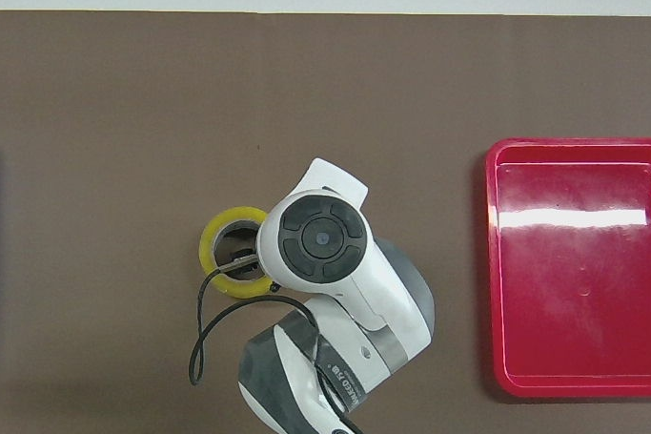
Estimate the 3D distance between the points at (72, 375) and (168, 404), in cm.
13.0
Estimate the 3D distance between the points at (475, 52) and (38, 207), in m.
0.627
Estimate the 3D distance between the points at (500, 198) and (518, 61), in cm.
19.6
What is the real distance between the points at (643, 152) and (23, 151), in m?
0.821
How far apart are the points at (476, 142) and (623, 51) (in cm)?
23.9
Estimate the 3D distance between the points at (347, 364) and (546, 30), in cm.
63.9
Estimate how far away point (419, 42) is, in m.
0.890
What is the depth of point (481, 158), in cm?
87.6
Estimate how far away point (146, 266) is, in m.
0.859
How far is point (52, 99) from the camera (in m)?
0.888
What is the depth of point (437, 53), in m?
0.888
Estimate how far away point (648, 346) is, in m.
0.845
